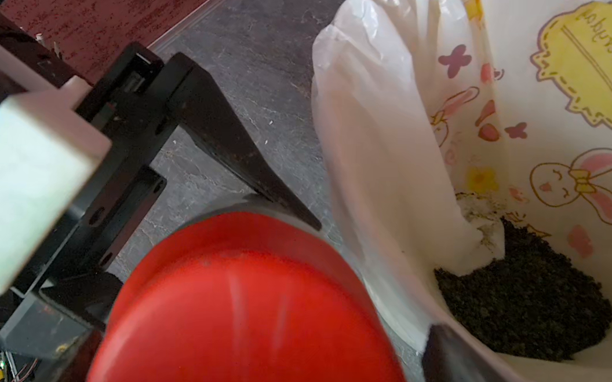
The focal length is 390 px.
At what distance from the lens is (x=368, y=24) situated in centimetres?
21.4

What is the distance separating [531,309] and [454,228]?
0.118 metres

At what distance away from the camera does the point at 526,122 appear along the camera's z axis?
0.312m

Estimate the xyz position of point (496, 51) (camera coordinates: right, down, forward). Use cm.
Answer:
(12.8, -9.0, 27.2)

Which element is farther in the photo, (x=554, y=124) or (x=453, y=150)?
(x=453, y=150)

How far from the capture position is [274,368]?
0.079m

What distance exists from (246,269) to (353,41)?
16.7 cm

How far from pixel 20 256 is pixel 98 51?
24.97 inches

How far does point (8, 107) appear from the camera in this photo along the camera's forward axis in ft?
0.270

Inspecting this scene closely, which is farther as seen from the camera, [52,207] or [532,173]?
[532,173]

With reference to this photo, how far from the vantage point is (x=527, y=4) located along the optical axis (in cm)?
24.6

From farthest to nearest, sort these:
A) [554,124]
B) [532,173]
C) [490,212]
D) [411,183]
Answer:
[490,212] → [532,173] → [554,124] → [411,183]

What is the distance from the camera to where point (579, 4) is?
9.48 inches

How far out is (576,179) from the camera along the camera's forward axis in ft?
1.126

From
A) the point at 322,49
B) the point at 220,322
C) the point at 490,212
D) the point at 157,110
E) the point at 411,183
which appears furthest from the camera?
the point at 490,212

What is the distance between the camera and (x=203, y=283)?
7.5 centimetres

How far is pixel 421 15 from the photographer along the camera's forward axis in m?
0.246

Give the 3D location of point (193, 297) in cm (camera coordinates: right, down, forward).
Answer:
(-2.2, 1.8, 7.5)

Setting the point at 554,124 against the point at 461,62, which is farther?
the point at 554,124

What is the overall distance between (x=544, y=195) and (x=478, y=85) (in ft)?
0.420

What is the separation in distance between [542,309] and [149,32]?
662mm

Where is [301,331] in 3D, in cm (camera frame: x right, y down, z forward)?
(-0.2, 2.5, 8.0)

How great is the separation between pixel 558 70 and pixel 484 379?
0.260 m
